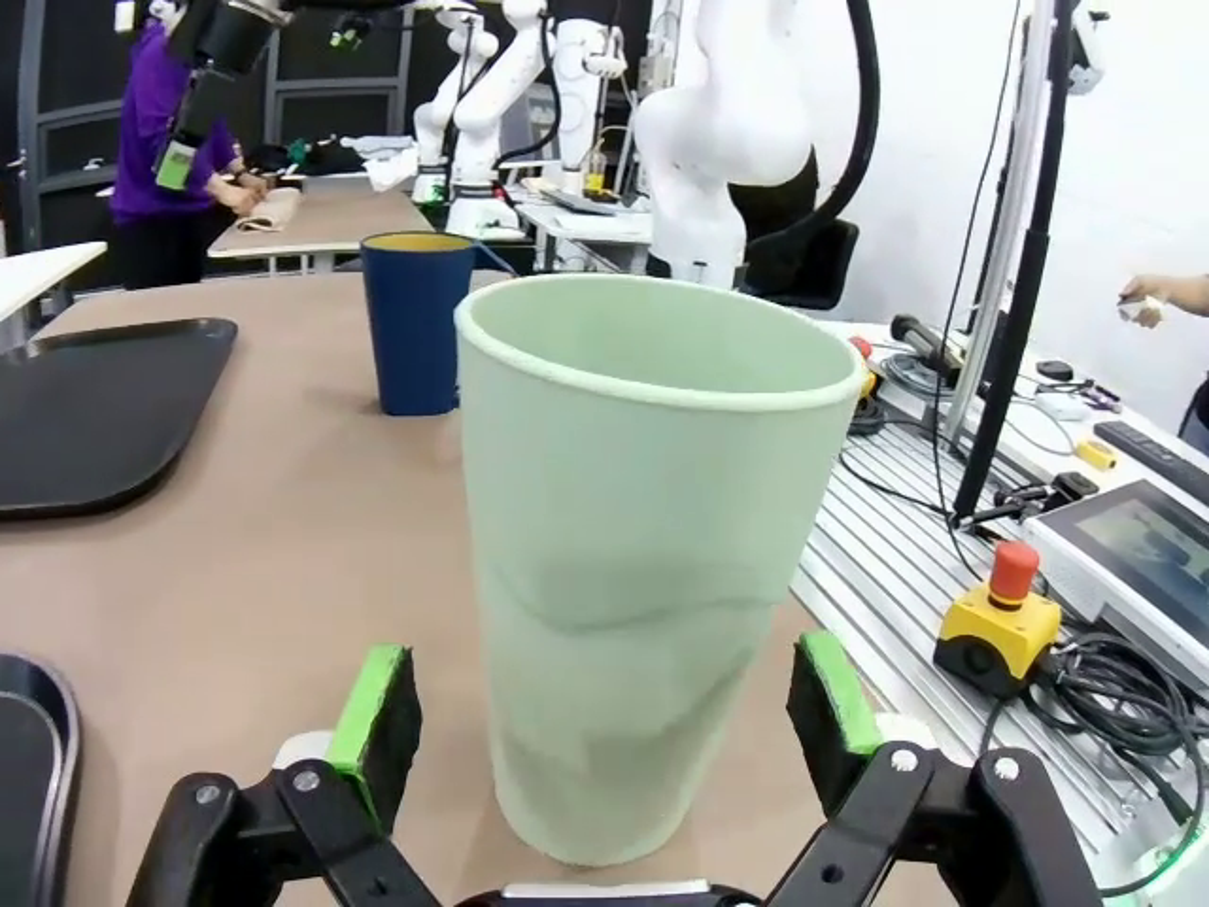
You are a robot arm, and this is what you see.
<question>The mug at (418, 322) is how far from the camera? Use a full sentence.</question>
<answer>Looking through the camera, the mug at (418, 322) is about 41.9 centimetres away.</answer>
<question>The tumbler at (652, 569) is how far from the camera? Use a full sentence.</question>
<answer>Looking through the camera, the tumbler at (652, 569) is about 12.1 centimetres away.</answer>
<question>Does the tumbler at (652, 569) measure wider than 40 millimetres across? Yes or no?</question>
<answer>yes</answer>
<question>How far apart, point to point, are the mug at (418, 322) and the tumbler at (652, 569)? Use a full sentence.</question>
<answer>The mug at (418, 322) and the tumbler at (652, 569) sit about 34.2 centimetres from each other.</answer>
